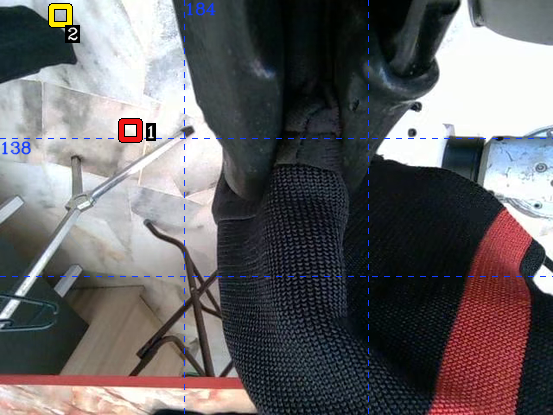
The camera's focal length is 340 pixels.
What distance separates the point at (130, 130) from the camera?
1043mm
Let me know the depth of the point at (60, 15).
875mm
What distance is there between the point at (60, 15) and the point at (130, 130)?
322mm
